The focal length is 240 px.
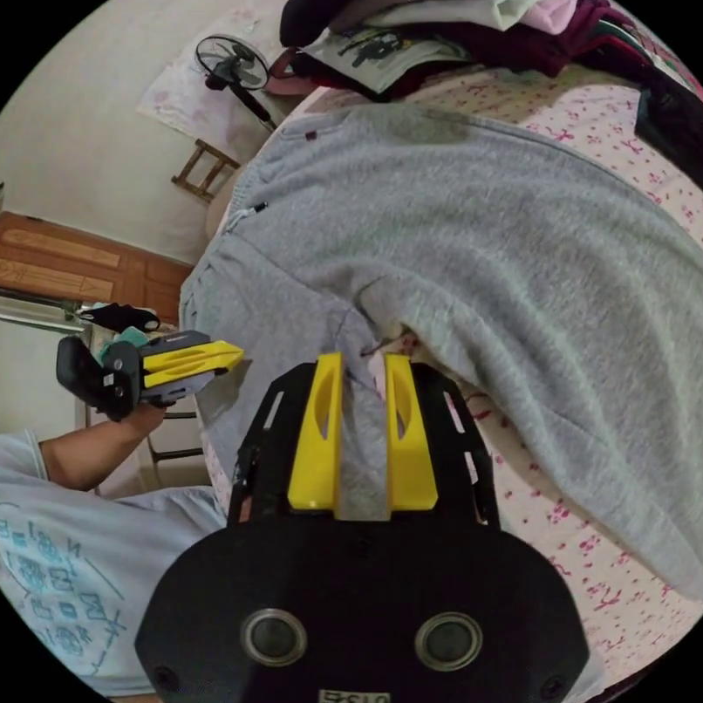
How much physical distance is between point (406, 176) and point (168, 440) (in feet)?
2.819

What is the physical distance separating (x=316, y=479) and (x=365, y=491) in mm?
153

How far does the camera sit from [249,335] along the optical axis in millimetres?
298

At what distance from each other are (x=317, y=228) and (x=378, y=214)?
0.242 feet

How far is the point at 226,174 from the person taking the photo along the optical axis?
133.2 centimetres

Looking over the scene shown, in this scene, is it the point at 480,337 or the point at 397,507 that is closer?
the point at 397,507

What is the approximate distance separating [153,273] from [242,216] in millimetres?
1696

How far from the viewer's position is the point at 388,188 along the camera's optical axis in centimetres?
22.0

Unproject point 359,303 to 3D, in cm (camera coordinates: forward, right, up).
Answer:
(20.5, 0.7, 4.1)

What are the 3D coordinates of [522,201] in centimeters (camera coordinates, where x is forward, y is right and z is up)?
(14.5, 13.6, 12.3)

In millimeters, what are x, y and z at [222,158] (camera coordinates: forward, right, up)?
(1203, -870, 1290)

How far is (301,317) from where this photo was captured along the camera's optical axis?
0.807 feet

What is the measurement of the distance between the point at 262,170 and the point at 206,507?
611 mm

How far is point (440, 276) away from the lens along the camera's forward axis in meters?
0.185

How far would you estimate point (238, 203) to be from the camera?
0.371m

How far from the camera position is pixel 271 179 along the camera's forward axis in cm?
32.9

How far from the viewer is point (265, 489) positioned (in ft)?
0.201

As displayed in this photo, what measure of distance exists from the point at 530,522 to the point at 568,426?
0.262 feet

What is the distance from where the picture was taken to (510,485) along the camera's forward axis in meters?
0.142

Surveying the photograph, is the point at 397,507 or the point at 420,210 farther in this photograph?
the point at 420,210

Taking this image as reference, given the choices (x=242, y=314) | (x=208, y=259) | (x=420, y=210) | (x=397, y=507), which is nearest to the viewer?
(x=397, y=507)

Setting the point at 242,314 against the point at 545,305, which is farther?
the point at 242,314

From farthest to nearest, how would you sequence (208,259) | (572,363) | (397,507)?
(208,259), (572,363), (397,507)
